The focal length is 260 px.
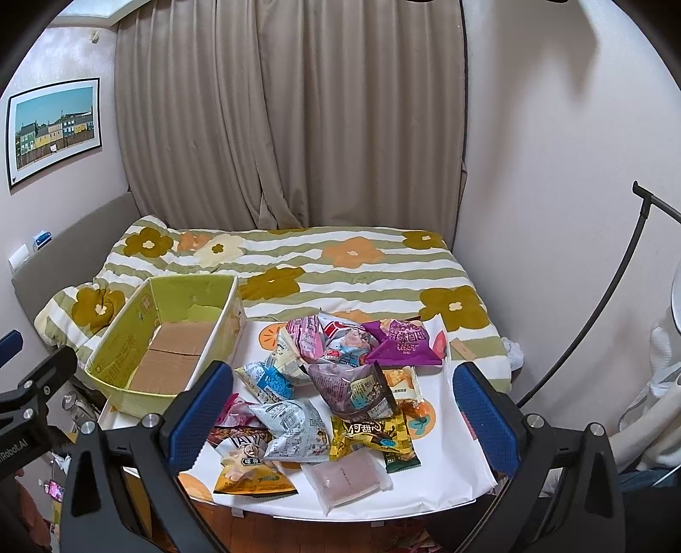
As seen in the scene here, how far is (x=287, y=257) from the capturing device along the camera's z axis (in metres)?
1.19

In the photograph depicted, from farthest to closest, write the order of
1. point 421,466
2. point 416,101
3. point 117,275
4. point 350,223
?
1. point 350,223
2. point 416,101
3. point 117,275
4. point 421,466

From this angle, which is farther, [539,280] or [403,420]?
[539,280]

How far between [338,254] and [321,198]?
1.517ft

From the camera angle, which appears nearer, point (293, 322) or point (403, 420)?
point (403, 420)

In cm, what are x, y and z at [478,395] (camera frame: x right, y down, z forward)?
(5.5, 4.2, 8.9)

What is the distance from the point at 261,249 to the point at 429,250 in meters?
0.84

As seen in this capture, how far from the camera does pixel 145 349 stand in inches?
18.65

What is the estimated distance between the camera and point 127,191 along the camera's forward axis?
4.054 feet

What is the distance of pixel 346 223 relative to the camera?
4.986ft

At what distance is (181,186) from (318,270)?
1139 millimetres

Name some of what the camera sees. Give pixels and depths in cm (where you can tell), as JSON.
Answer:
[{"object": "striped flower quilt", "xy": [340, 264], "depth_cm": 114.0}, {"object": "yellow packet", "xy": [370, 433], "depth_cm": 32.1}, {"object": "black curved stand", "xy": [596, 314]}, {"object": "flat pink pouch", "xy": [347, 478], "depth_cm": 28.4}, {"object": "purple bag", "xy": [402, 342], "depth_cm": 44.1}, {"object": "white table", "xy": [447, 480], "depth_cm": 28.7}]

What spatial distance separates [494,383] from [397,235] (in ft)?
3.08

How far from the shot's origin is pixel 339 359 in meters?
0.43

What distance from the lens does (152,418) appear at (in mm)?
65

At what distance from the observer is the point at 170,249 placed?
1198 millimetres

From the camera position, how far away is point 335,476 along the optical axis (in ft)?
0.94

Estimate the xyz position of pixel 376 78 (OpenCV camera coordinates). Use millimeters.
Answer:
(190, -1123, 1040)
